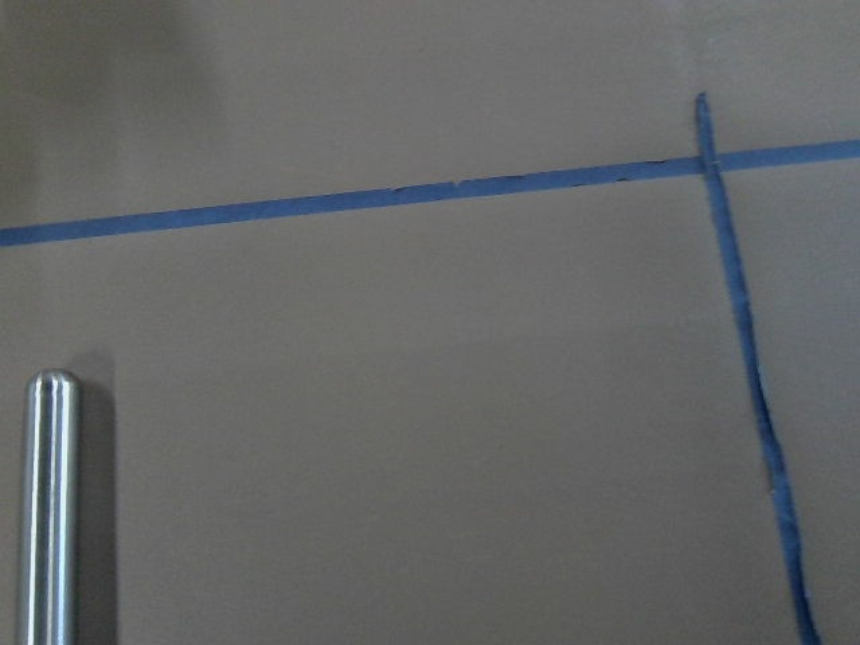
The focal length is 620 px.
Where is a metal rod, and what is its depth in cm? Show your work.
Pixel: (46, 601)
Endpoints: (23, 506), (76, 508)
Apparent span = √((76 − 23)² + (508 − 506)²) = 53 px
Real span ≈ 2.3 cm
Distance from the camera = focal length × real span / apparent span = 620 × 2.3 / 53 = 26.9 cm
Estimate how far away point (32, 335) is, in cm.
31.5
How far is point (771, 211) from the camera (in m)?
0.32
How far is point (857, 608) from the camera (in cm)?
28.8
